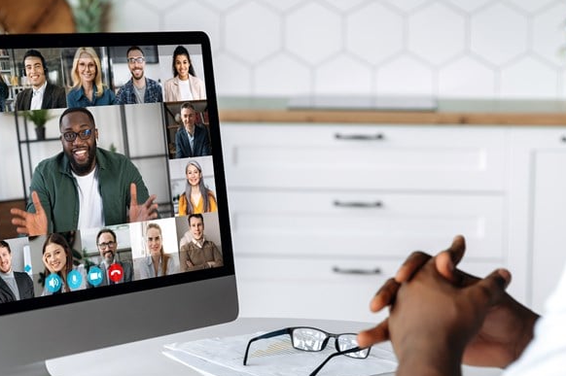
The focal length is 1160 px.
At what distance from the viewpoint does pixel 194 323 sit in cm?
155

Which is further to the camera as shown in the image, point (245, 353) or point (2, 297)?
point (245, 353)

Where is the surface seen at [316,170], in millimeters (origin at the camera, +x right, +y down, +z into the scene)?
(102, -53, 3557)

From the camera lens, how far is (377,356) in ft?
5.74

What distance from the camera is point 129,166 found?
57.8 inches

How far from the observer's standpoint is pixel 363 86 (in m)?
4.13

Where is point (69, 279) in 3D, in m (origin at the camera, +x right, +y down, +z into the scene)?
(-0.26, 0.11, 1.40)

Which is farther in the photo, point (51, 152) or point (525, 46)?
point (525, 46)

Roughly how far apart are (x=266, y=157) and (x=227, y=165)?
13cm

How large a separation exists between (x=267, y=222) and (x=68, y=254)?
2.21 meters

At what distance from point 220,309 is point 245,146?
2.00 meters

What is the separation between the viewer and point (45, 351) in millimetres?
1373

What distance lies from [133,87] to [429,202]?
2.17 m

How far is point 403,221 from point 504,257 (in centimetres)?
33

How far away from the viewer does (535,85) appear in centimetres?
410

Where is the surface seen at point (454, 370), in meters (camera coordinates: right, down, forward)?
(0.17, 0.18, 1.13)

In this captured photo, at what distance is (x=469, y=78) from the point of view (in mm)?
4097

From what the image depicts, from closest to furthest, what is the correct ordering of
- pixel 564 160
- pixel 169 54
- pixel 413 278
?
pixel 413 278, pixel 169 54, pixel 564 160

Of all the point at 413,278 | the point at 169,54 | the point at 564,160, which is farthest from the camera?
the point at 564,160

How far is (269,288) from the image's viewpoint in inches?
143

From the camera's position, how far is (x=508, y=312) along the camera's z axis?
4.84ft

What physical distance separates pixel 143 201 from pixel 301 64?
2.71 m
